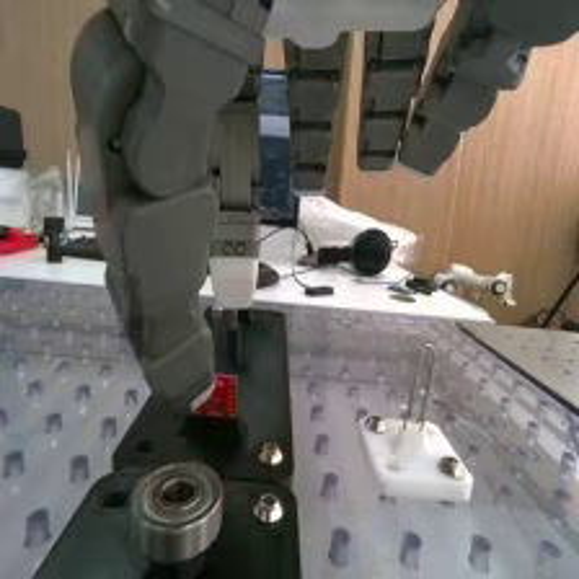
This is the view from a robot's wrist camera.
Question: Find the distance between the white block @ [417, 458] and the camera. Measure in millimetres. No need to be exact. Answer in JSON.
Answer: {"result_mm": 148}

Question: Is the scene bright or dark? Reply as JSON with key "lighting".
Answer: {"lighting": "bright"}

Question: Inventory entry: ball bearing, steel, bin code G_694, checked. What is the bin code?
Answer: G_694

Question: I'm checking: the black plate @ [264, 363] further than 400 mm from the camera? Answer in JSON.
Answer: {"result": false}

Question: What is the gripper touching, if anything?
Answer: A small red part

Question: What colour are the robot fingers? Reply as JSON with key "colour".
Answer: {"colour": "grey"}

